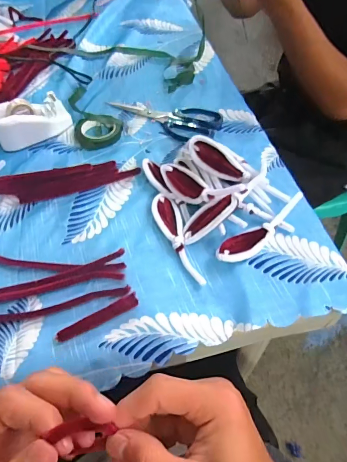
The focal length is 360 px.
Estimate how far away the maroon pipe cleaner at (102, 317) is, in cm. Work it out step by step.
Edges: (57, 341), (136, 297)
Actual size across the view ≈ 8.4 cm
Apparent size = √((136 − 57)² + (341 − 297)²) = 90 px
Distance = focal length × actual size ÷ apparent size = 360 × 8.4 ÷ 90 = 33.6 cm
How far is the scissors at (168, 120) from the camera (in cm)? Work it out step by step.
Edges: (109, 105), (221, 115)
Actual size across the view ≈ 16.4 cm
Apparent size = √((221 − 109)² + (115 − 105)²) = 112 px
Distance = focal length × actual size ÷ apparent size = 360 × 16.4 ÷ 112 = 52.7 cm
